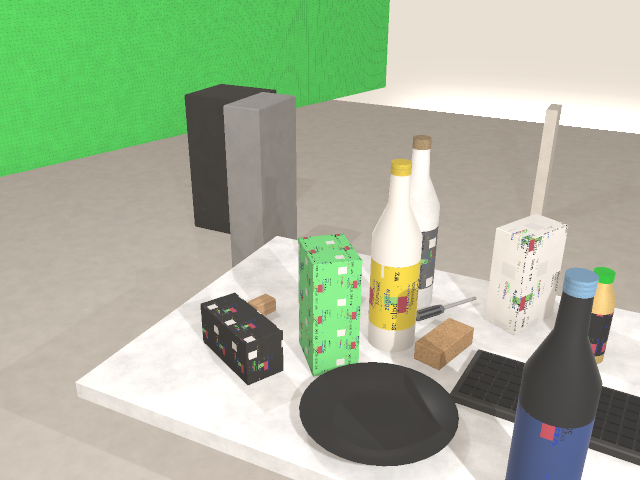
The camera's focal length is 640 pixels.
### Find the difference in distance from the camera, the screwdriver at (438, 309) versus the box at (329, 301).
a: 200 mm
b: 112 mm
a

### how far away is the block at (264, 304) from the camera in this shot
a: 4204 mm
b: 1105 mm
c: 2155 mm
b

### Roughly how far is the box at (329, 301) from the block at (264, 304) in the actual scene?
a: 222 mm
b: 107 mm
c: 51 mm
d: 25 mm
a

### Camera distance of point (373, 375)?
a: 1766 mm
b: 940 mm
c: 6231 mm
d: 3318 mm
b

